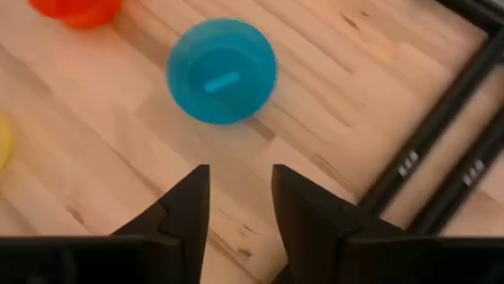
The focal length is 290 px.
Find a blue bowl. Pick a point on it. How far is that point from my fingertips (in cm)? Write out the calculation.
Where the fingertips would meet: at (246, 175), depth ≈ 10.9 cm
Blue bowl: at (222, 69), depth ≈ 34.6 cm
Forward = object depth - fingertip depth = 34.6 - 10.9 = 23.7 cm
Right of the fingertips ≈ -0.5 cm
Down from the fingertips ≈ -8.6 cm
Total distance = √(forward² + right² + down²) = √(23.7² + (-0.5)² + (-8.6)²) = 25.2 cm
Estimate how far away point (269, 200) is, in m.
0.33
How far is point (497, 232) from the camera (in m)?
0.30
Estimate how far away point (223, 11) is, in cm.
37.0
